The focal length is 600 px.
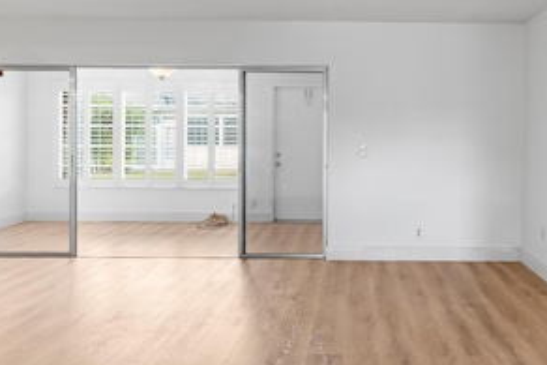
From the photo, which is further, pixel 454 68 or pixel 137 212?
pixel 137 212

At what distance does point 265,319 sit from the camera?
4.62 m

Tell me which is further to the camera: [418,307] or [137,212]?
[137,212]

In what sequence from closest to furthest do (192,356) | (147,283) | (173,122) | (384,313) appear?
(192,356), (384,313), (147,283), (173,122)

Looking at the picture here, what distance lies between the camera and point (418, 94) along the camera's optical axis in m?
6.44

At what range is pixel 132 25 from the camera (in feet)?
22.1

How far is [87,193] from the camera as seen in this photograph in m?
9.56

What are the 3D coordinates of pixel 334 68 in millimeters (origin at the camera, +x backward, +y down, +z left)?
(-6514, -1265, -679)

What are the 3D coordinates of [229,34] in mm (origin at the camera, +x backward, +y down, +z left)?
(-6617, -1638, 469)

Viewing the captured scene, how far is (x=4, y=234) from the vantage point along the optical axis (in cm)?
750

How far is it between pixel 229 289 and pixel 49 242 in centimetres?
295

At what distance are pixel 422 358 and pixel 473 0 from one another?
327 centimetres

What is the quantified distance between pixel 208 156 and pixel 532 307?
5.73m

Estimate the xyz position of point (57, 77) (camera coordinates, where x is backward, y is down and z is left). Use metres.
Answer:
(-7.13, -1.21, 2.42)

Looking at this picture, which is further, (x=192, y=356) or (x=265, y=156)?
(x=265, y=156)

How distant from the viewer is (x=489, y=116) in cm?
637

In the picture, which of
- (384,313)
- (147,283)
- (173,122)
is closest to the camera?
(384,313)

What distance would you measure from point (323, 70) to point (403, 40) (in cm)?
95

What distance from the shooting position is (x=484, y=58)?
20.7ft

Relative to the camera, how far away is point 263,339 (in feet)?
13.6

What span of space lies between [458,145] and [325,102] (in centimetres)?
155

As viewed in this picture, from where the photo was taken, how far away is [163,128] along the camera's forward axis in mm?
9392

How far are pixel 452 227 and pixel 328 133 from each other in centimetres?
171
